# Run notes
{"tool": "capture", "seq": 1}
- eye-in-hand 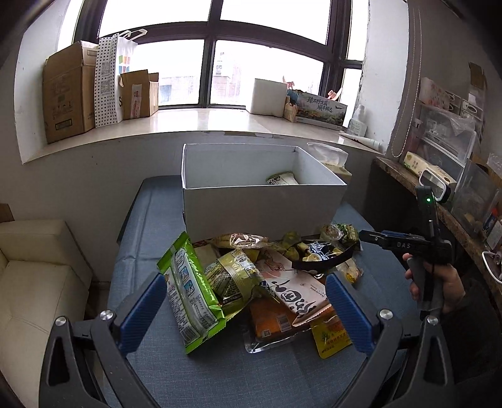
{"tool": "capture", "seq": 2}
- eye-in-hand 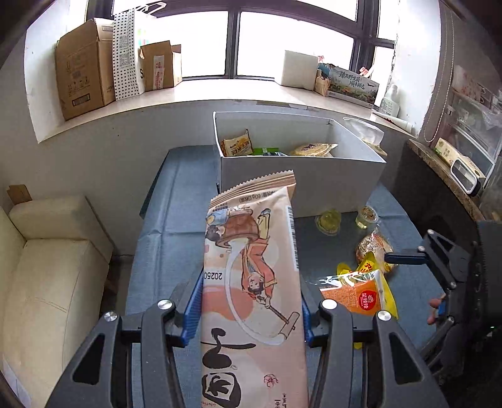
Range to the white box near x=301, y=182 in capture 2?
267 mm.

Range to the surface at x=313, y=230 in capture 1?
382 mm.

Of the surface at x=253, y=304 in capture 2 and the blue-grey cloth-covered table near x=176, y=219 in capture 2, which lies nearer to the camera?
The surface at x=253, y=304 in capture 2.

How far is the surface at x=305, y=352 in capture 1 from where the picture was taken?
198 mm.

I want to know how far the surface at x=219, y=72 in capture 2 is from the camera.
780 mm.

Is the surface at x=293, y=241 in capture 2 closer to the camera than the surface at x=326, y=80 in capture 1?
Yes.

